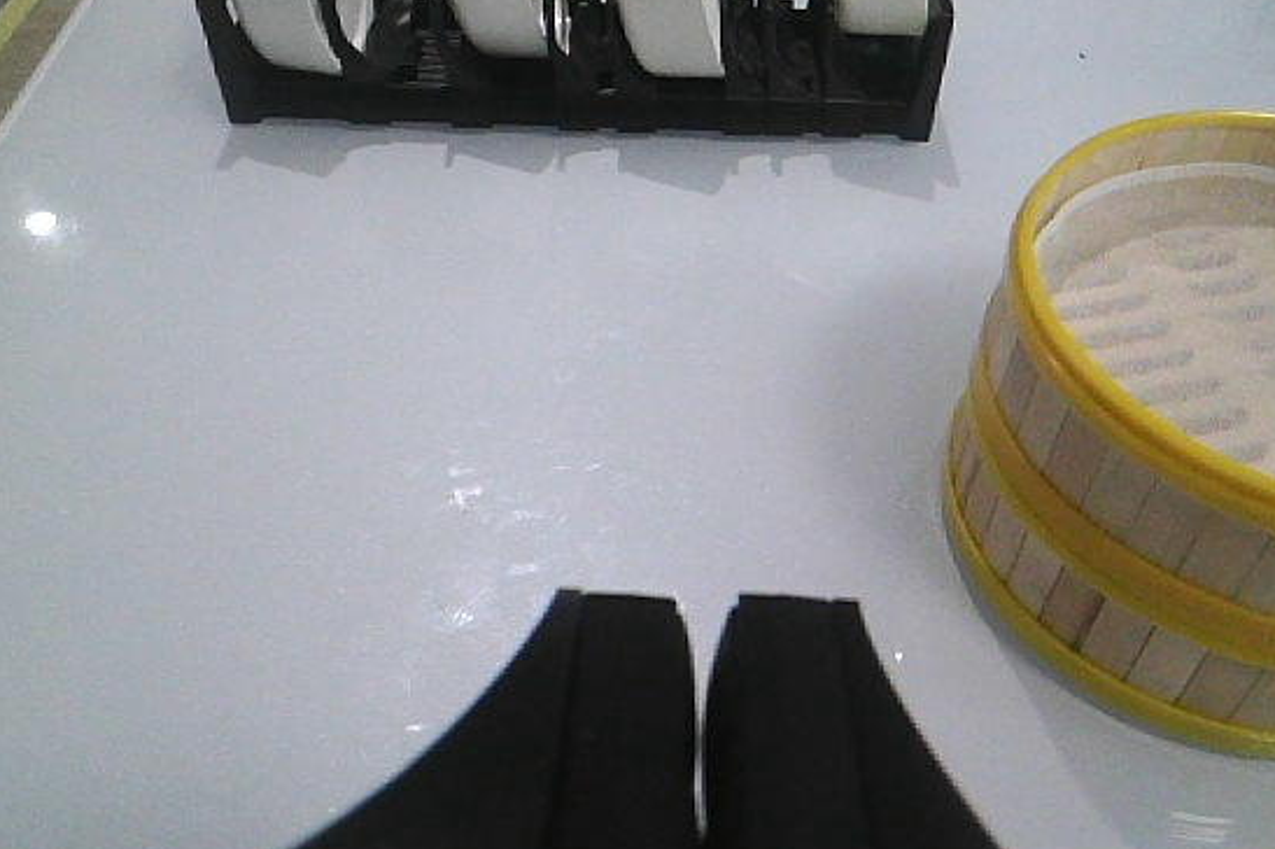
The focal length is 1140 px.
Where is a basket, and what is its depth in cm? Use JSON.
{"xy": [1196, 472], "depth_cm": 33.8}
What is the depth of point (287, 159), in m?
0.630
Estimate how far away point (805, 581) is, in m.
0.457
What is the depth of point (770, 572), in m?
0.458
